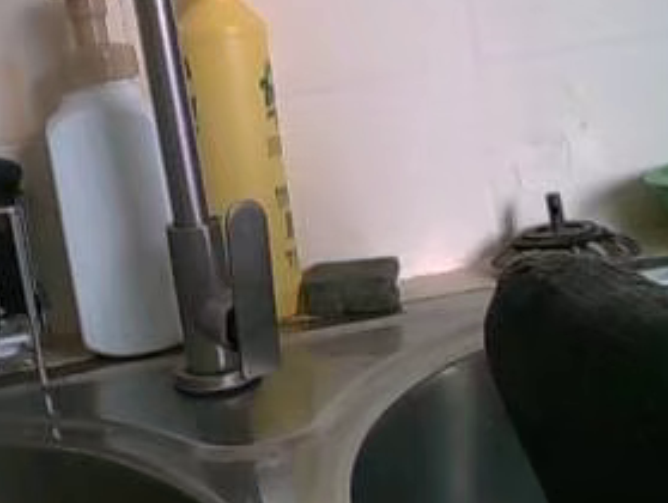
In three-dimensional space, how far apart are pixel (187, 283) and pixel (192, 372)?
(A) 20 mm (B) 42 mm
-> (B) 42 mm
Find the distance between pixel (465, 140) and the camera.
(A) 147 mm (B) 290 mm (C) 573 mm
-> (C) 573 mm
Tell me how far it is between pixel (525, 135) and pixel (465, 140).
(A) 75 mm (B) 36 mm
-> (B) 36 mm
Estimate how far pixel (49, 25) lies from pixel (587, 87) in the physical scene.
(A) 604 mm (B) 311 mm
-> (B) 311 mm
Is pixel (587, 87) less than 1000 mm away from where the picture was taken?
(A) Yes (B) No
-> (A) Yes
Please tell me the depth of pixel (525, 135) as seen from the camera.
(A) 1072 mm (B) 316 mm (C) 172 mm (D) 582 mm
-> (D) 582 mm
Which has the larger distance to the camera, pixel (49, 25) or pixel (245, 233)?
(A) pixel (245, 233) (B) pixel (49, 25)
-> (B) pixel (49, 25)
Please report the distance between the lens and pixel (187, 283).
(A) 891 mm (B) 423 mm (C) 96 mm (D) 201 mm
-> (B) 423 mm
